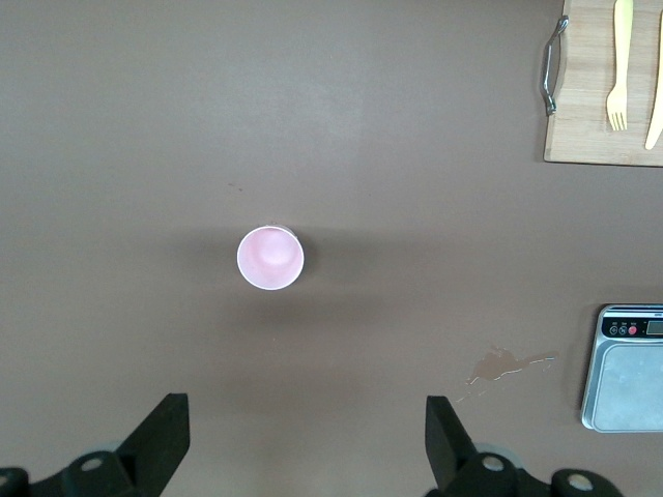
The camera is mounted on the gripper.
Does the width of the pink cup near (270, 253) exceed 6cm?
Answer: Yes
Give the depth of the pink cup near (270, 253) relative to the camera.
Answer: 54.6cm
